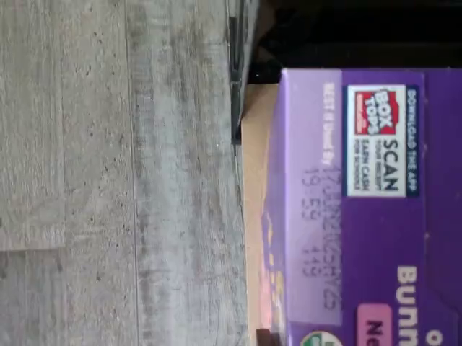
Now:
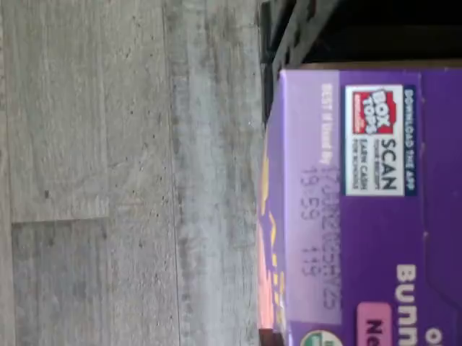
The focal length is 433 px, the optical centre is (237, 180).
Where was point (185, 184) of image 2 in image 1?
[147, 211]
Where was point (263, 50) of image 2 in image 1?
[230, 67]
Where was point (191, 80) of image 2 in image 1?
[156, 99]
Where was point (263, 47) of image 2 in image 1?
[230, 65]
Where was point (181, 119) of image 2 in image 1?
[144, 140]
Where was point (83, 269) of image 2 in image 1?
[36, 303]
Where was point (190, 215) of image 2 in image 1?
[153, 244]
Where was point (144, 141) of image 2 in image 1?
[104, 165]
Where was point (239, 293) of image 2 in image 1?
[205, 331]
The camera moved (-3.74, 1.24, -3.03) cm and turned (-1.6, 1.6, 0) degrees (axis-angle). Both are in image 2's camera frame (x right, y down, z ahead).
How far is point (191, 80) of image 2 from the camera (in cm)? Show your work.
Same point in image 1: (156, 99)
Lens distortion: small
Corrected for the turn = (156, 99) rotated by (1.6, -1.6, 0) degrees = (143, 86)
Shift in x = 143 − 191 = -48 px
Pixels from centre = 143 − 237 = -94 px
Depth = (focal length × move right − pixels from centre × move ahead) ÷ shift = (433 × (-3.74) − (-94) × (-3.03)) ÷ (-48) = (-1619.42 − 284.82) ÷ (-48) = -1904.24 ÷ (-48) = 39.7 cm
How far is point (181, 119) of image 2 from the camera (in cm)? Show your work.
Same point in image 1: (144, 140)
Lens distortion: small
Corrected for the turn = (144, 140) rotated by (1.6, -1.6, 0) degrees = (131, 127)
Shift in x = 131 − 181 = -50 px
Pixels from centre = 131 − 237 = -106 px
Depth = (focal length × move right − pixels from centre × move ahead) ÷ shift = (433 × (-3.74) − (-106) × (-3.03)) ÷ (-50) = (-1619.42 − 321.18) ÷ (-50) = -1940.6 ÷ (-50) = 38.8 cm
